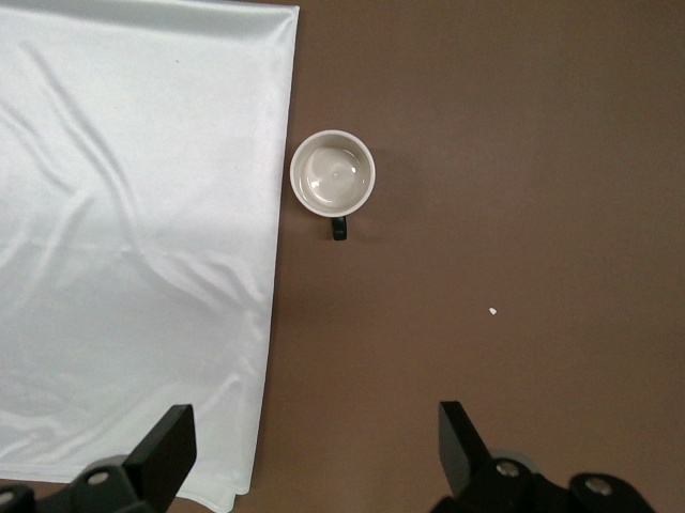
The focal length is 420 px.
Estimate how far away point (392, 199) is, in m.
0.54
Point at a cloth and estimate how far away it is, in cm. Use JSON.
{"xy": [143, 107], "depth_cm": 53.3}
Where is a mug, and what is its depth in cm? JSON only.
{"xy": [332, 166], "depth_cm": 53.5}
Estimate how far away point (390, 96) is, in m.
0.52
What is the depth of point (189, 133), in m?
0.54
